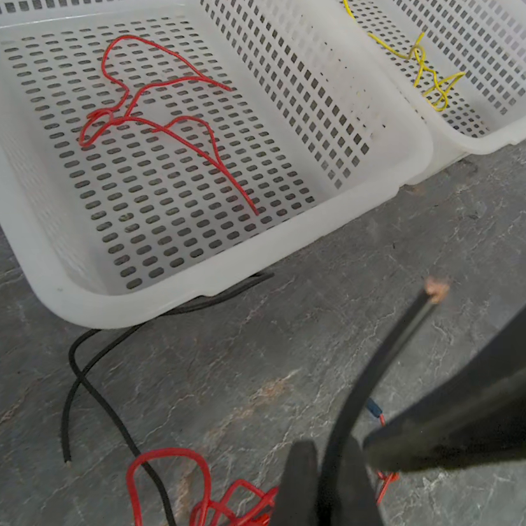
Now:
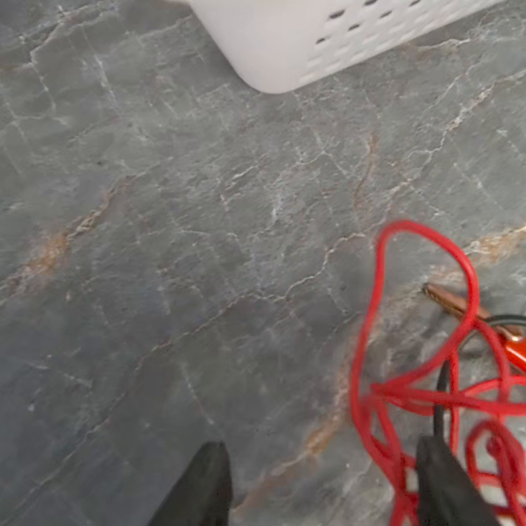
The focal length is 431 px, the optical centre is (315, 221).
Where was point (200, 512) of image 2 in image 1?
on the gripper
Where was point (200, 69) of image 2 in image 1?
hidden
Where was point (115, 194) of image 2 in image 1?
[29, 391]
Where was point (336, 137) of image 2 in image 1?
[176, 336]
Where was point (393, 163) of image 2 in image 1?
[210, 348]
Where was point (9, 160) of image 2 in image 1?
out of view
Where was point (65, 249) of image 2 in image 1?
out of view
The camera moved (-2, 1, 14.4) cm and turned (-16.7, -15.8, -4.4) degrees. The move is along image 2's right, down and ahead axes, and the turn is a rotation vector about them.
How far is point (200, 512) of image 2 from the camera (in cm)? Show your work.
Match in image 1: it moves with the camera, so can't triangulate
Estimated depth ~ 7.2 cm
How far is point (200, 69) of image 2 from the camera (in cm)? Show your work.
Match in image 1: hidden, so can't triangulate
Estimated depth ~ 17.2 cm
